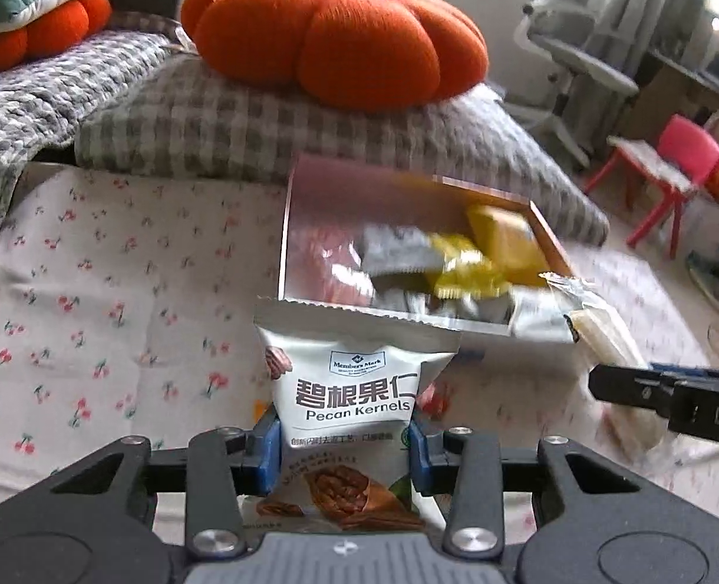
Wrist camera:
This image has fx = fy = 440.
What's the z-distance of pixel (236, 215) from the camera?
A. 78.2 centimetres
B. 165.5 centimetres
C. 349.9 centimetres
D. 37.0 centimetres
D
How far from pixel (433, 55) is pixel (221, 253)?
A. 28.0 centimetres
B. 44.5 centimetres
A
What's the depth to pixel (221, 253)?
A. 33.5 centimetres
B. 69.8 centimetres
A
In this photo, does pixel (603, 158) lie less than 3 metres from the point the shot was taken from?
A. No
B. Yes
B
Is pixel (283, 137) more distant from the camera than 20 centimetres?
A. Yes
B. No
A
